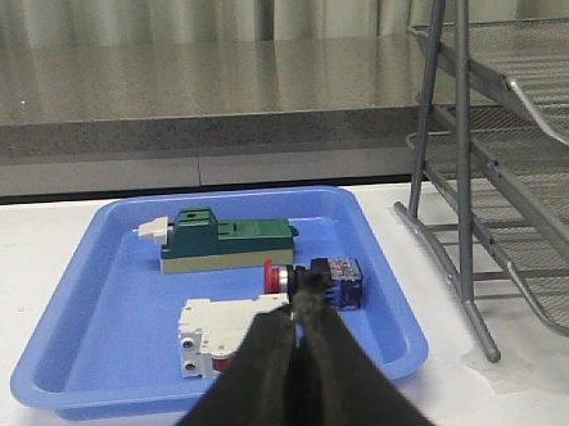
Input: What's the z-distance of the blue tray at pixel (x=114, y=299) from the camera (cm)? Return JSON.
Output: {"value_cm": 53}
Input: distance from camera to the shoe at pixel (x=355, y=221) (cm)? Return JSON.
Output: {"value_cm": null}
